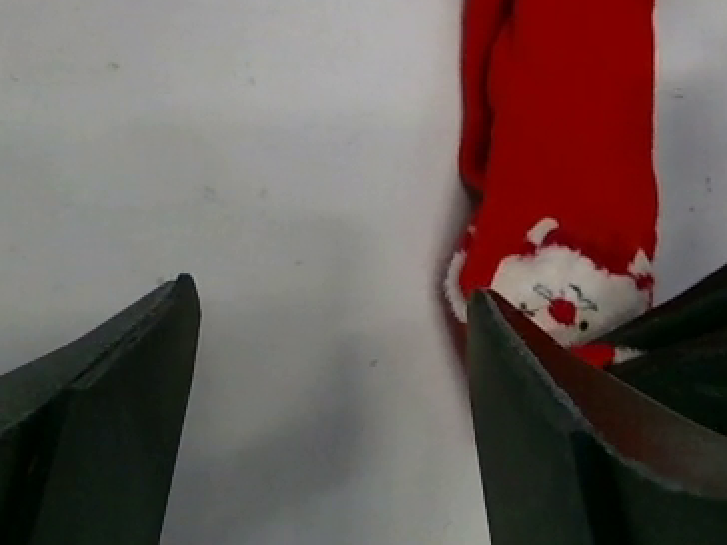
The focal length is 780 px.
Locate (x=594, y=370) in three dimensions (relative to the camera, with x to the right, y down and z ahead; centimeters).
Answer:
(3.0, 1.3, 10.3)

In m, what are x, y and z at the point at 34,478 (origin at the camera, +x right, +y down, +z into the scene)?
(-0.033, 0.021, 0.080)

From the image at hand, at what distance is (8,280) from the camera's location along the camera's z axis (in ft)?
0.526

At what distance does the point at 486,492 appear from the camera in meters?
0.131

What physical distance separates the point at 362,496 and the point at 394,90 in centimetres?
11.0

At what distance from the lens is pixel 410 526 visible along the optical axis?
0.706 ft

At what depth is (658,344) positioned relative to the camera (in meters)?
0.220

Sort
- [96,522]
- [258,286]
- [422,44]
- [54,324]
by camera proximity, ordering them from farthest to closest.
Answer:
[422,44] → [258,286] → [54,324] → [96,522]

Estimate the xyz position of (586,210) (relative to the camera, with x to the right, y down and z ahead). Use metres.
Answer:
(0.066, -0.019, 0.232)

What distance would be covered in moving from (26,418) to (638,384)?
167mm

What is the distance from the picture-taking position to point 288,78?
0.199m

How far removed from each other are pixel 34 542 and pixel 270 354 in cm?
11.4

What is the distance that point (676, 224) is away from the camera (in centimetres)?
28.9

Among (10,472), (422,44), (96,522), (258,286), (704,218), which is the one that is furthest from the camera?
(704,218)

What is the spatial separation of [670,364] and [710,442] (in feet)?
0.429

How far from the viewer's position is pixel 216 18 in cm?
18.8

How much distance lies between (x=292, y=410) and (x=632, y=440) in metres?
0.125

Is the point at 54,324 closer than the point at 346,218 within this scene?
Yes

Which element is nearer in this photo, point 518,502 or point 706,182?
point 518,502

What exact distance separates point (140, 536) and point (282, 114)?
0.113 m

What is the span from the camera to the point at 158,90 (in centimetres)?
17.9

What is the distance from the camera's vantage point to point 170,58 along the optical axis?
181 mm

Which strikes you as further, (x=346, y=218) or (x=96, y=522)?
(x=346, y=218)
